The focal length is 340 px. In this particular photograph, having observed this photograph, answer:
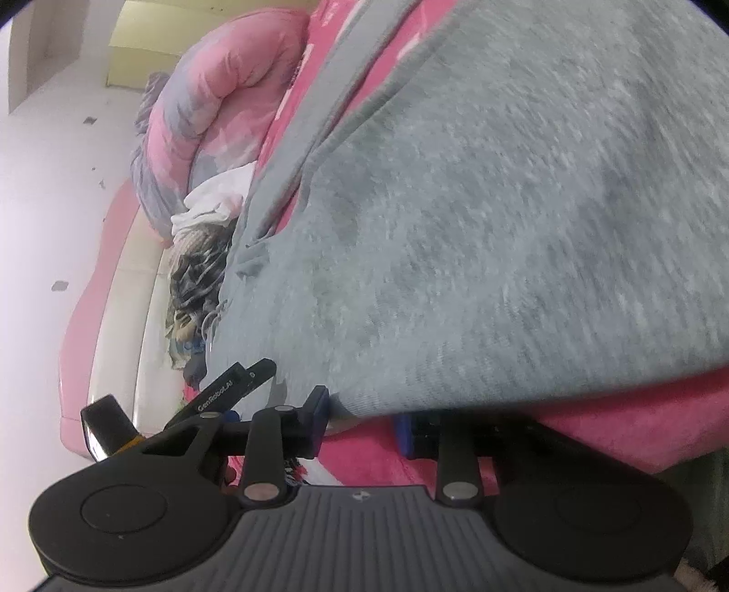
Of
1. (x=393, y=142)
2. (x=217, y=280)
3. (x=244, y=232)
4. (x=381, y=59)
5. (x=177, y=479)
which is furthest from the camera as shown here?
(x=217, y=280)

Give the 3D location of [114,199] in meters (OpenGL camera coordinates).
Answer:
(-1.193, 0.546, -1.253)

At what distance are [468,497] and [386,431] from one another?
0.112m

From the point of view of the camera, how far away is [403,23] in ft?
0.711

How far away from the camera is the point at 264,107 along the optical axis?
0.693 meters

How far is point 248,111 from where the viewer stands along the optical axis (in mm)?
692

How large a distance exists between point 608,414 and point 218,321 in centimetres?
62.6

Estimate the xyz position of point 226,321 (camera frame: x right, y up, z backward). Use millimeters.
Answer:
(-230, -13, -545)

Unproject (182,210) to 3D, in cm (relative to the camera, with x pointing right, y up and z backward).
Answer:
(-54.9, 31.1, -89.9)

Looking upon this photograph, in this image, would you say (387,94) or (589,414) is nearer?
(589,414)

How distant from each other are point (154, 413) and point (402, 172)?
118.6 cm

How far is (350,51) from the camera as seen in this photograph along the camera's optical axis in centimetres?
31.6

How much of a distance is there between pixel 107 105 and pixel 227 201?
6.303ft

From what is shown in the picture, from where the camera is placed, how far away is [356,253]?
0.199m

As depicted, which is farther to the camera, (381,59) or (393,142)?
(381,59)

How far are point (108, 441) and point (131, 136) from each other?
80.75 inches

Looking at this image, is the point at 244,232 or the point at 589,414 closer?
the point at 589,414

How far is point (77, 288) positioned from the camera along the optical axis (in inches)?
41.22

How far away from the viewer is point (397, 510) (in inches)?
2.11

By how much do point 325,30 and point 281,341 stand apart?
63.5 centimetres

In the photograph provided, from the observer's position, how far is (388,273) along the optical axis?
15.9cm

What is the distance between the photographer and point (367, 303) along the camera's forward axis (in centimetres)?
17.4

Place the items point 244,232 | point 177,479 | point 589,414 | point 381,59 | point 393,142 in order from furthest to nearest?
point 244,232
point 381,59
point 393,142
point 589,414
point 177,479
